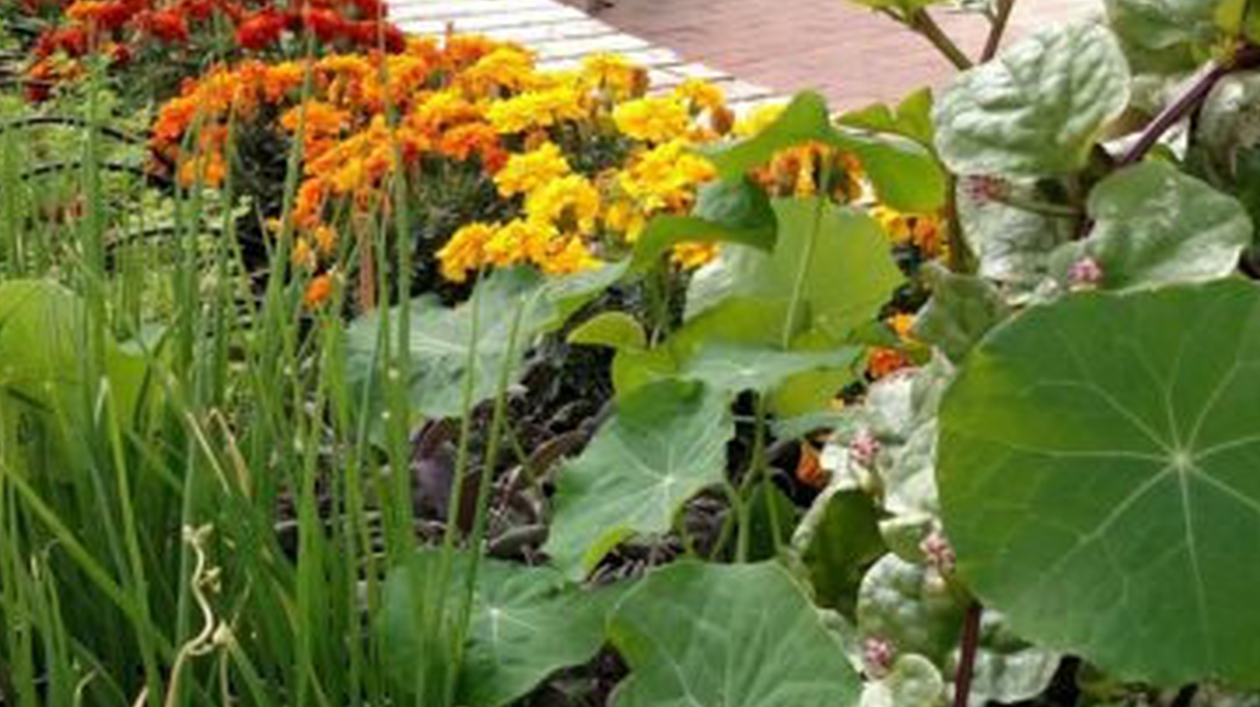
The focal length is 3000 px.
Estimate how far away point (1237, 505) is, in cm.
139.1
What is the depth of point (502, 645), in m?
1.683
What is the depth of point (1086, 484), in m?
1.398
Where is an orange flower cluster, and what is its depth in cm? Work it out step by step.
Location: (453, 152)
Edges: (152, 131), (712, 166)
Apparent span = √((712 - 152)² + (166 - 131)²) = 561 px
True span ≈ 45.0 cm
Distance = focal length × true span / apparent span = 3000 × 45.0 / 561 = 240.6 cm
